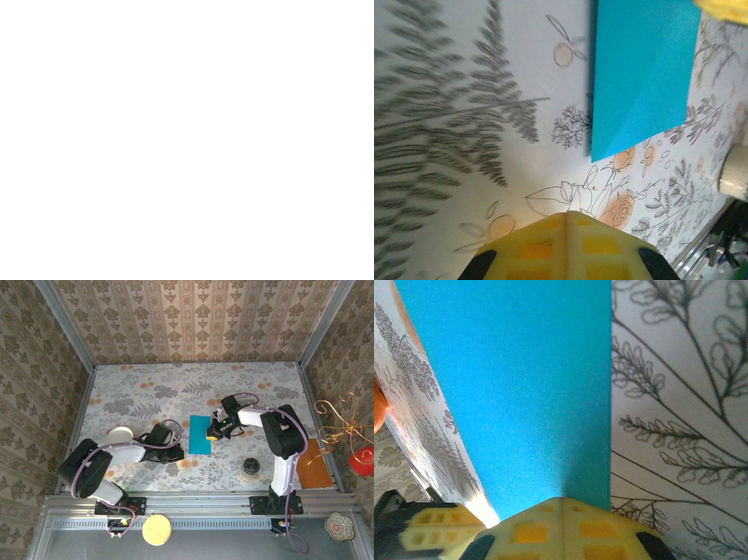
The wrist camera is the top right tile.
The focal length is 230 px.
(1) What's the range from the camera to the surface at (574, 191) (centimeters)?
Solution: ~10.5 cm.
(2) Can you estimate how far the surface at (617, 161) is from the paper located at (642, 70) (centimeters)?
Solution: ~4.8 cm.
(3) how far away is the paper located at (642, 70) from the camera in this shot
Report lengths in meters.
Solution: ~0.111 m.
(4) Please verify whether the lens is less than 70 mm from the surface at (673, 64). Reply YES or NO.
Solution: NO.
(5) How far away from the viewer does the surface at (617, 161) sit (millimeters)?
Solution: ~121 mm.
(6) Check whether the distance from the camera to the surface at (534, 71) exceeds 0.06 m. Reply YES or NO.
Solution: YES.
